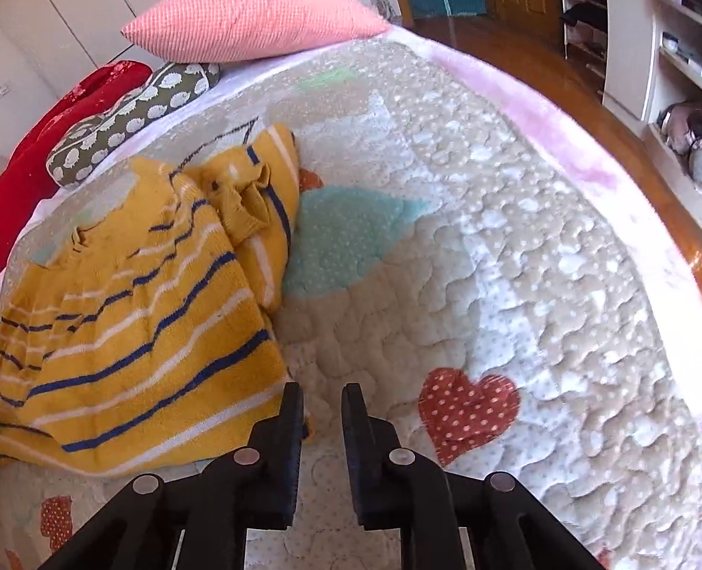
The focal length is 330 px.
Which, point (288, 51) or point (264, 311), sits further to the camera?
point (288, 51)

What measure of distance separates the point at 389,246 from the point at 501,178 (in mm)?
88

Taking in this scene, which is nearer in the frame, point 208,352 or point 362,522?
point 362,522

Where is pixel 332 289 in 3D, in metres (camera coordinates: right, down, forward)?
(-0.010, 0.002, 0.175)

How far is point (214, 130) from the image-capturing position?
0.344m

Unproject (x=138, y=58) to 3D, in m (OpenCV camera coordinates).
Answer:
(-1.258, -1.456, 1.370)

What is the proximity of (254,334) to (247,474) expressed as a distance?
7.6cm

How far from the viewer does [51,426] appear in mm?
118

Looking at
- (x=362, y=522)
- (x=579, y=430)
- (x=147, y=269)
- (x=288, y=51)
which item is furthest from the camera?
(x=288, y=51)

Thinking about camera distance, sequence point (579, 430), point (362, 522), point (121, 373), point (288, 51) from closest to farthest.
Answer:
1. point (362, 522)
2. point (579, 430)
3. point (121, 373)
4. point (288, 51)

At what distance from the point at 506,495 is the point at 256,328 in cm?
11.3

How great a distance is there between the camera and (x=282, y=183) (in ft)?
0.675

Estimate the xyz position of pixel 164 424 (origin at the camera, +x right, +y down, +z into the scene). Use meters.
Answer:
(-0.086, 0.065, 0.126)

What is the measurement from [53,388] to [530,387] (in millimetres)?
257

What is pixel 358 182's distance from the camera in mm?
214

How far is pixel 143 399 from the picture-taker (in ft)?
0.435

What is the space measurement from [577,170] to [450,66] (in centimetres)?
18.1

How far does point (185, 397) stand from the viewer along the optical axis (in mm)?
129

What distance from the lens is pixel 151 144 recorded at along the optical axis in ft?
1.386

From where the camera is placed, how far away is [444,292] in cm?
15.7

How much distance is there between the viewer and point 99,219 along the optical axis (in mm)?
339

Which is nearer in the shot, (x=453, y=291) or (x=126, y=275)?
(x=453, y=291)

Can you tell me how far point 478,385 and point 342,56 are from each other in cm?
45.2
